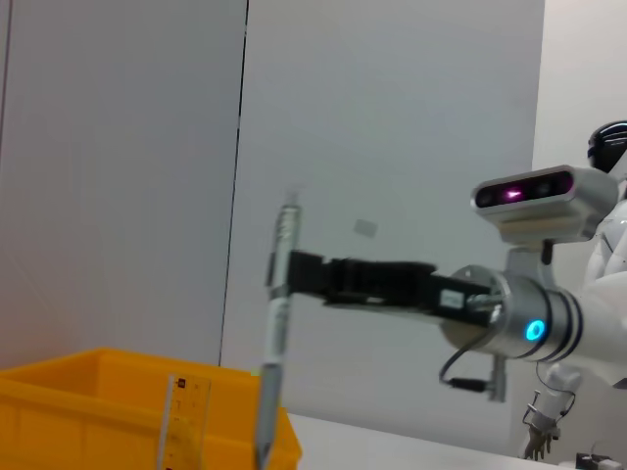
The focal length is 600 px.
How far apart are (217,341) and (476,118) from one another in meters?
0.464

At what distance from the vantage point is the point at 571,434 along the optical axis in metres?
2.264

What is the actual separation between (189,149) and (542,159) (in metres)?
2.033

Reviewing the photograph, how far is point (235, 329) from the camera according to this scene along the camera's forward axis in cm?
85.3

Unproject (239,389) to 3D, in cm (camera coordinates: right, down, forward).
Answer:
(-5.9, 13.3, 52.2)

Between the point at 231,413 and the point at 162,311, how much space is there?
227mm

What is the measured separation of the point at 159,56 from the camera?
67.4 centimetres

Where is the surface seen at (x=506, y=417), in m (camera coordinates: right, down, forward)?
(0.251, 0.228, 0.759)

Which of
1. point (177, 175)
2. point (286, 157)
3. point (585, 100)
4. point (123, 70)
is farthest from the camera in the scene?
point (585, 100)

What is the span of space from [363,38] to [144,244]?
0.401 meters

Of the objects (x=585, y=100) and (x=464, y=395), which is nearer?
(x=464, y=395)

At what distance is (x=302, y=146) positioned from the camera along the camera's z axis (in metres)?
0.828

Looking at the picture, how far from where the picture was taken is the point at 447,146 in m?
0.777

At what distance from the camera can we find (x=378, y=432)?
76.5 centimetres

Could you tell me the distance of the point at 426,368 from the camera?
0.784m

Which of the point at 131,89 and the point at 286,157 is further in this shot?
the point at 286,157

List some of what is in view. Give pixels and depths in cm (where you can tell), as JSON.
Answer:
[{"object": "bin", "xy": [119, 411], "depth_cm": 41.4}, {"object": "clear ruler", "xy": [187, 421]}]

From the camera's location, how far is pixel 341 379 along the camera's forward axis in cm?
81.3
